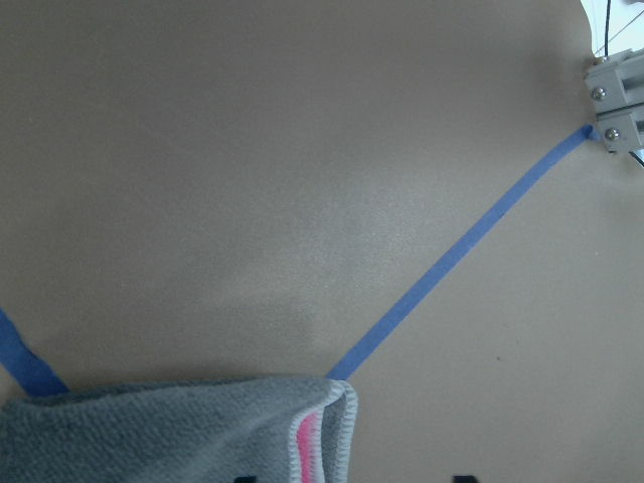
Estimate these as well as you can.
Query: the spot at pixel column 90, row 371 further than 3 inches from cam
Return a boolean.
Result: True
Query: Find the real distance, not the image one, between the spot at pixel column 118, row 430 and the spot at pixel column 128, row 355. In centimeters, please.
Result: 2.7 centimeters.
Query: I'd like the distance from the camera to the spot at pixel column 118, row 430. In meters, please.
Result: 0.159 meters.
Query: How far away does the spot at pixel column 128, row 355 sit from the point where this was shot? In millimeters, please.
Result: 175 millimeters.
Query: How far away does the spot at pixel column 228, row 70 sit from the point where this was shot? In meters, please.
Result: 0.200 meters.
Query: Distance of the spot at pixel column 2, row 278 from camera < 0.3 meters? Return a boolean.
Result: True
